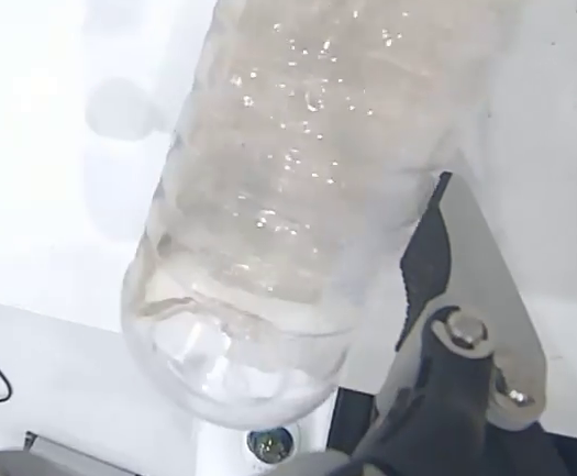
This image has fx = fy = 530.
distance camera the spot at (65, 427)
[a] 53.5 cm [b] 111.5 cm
[b]
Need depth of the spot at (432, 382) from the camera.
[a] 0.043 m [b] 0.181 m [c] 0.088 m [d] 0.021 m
[c]
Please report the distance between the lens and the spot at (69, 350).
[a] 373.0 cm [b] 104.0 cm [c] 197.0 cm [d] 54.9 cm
[b]
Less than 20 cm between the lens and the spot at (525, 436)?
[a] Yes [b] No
[a]
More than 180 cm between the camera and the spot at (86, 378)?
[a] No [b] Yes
[a]
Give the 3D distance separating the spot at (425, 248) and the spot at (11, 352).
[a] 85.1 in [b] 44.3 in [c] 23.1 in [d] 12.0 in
[b]
